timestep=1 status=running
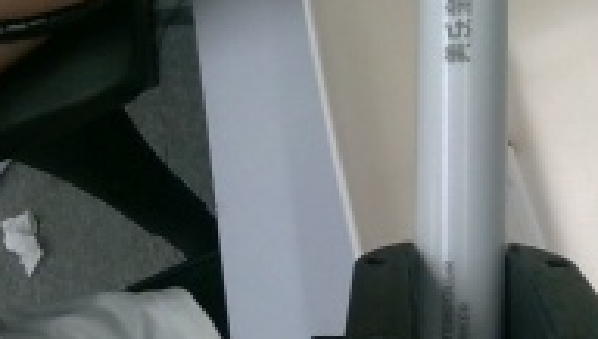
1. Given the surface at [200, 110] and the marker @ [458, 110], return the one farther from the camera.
The surface at [200, 110]
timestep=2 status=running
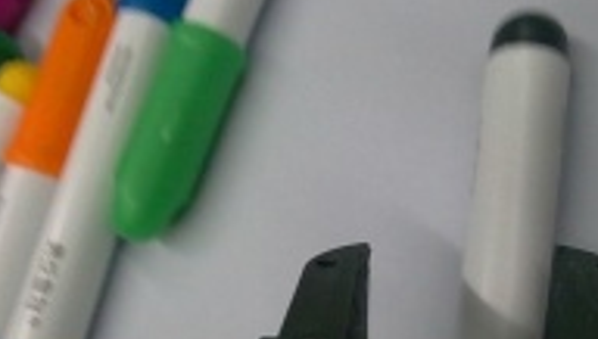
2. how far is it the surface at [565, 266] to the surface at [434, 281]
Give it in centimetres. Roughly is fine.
4 centimeters
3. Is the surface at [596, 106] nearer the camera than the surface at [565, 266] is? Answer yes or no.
No
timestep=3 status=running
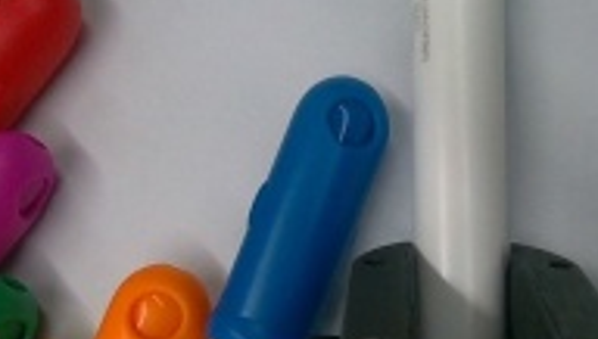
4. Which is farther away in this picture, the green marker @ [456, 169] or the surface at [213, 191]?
The surface at [213, 191]
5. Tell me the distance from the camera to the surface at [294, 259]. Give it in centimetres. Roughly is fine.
11 centimeters
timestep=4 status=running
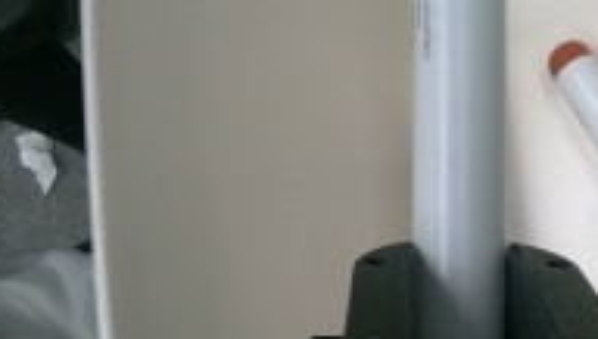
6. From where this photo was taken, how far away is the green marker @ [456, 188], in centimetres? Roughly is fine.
9 centimeters
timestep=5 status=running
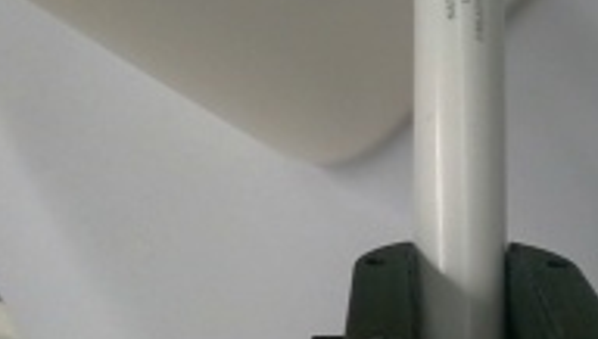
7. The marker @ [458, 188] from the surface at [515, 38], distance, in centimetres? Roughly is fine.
16 centimeters
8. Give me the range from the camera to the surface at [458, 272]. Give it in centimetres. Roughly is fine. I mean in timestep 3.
8 centimeters
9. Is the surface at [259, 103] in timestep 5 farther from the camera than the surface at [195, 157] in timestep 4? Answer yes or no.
Yes
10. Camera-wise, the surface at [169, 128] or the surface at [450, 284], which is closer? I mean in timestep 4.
The surface at [450, 284]
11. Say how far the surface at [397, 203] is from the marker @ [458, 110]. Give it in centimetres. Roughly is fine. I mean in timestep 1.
10 centimeters
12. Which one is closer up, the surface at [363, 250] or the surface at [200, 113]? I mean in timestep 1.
The surface at [363, 250]
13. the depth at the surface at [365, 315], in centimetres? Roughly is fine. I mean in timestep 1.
8 centimeters
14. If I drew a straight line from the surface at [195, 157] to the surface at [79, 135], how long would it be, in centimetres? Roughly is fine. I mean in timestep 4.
40 centimeters
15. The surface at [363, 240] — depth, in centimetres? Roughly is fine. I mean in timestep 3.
10 centimeters
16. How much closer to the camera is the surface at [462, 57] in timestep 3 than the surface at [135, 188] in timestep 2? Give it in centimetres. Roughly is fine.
6 centimeters
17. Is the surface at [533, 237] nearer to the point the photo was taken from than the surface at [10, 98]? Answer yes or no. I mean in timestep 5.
Yes
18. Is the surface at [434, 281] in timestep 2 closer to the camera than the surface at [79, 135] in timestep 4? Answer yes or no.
Yes
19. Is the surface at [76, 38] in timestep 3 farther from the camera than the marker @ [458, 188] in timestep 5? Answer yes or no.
Yes
